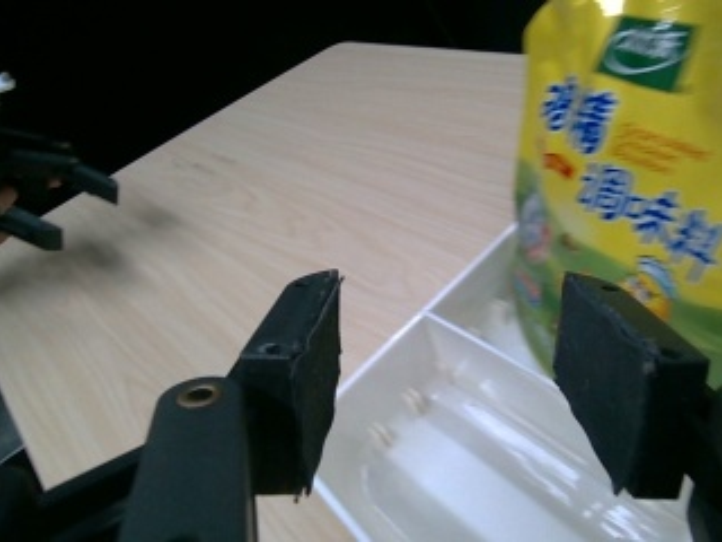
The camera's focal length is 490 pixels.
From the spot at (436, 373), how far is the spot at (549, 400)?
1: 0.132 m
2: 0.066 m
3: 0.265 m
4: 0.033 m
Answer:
2
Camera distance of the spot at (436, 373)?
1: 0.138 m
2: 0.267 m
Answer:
2
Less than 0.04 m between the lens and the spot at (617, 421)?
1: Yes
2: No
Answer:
2
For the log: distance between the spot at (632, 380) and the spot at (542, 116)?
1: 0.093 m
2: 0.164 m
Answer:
2
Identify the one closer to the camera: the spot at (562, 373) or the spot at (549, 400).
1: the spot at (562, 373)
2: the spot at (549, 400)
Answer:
1
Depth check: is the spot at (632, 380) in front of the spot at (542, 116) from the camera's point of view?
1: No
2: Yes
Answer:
2
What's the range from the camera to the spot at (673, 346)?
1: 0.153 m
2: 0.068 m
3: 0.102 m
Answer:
2
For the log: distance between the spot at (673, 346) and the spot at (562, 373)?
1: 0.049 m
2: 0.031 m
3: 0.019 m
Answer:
2
